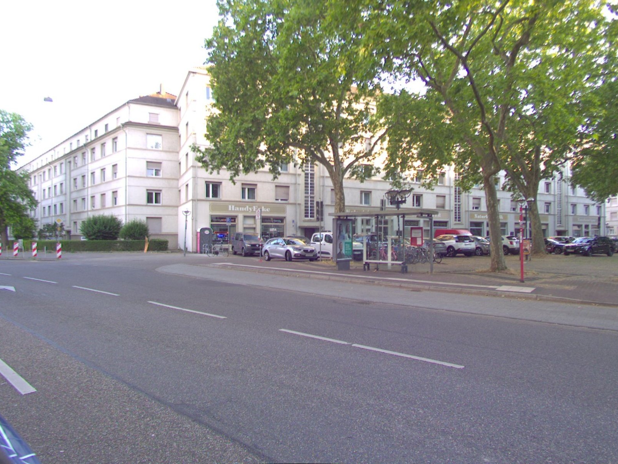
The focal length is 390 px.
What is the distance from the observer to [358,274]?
15.6 meters

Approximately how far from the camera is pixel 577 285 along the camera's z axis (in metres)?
11.9

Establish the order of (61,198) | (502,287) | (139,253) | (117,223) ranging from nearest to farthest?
(502,287) → (139,253) → (117,223) → (61,198)

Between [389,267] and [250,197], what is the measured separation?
72.2ft

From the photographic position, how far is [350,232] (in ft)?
57.8

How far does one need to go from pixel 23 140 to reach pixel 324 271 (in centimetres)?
5065

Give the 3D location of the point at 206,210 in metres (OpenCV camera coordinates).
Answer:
(-9.61, -1.98, 35.94)

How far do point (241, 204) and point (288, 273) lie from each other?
22.2 m

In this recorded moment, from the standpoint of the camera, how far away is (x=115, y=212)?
142ft

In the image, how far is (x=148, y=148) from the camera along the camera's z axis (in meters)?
42.5

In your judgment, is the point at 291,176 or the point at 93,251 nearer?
the point at 93,251

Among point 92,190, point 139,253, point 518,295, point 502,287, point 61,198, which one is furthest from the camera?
point 61,198

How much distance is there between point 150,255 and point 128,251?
2.92m

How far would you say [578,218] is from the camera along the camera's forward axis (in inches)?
2459

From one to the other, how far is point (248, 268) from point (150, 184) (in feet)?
94.2

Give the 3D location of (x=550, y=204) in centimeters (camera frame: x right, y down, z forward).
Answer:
(3676, -408, 5934)

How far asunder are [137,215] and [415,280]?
35913mm

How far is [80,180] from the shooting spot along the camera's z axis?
2047 inches

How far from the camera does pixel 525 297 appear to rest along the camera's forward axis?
422 inches

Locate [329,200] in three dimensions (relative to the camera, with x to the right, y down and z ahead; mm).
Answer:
(2168, -3383, 41911)

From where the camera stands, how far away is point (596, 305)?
373 inches

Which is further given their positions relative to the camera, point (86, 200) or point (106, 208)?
point (86, 200)

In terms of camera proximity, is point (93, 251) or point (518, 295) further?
point (93, 251)
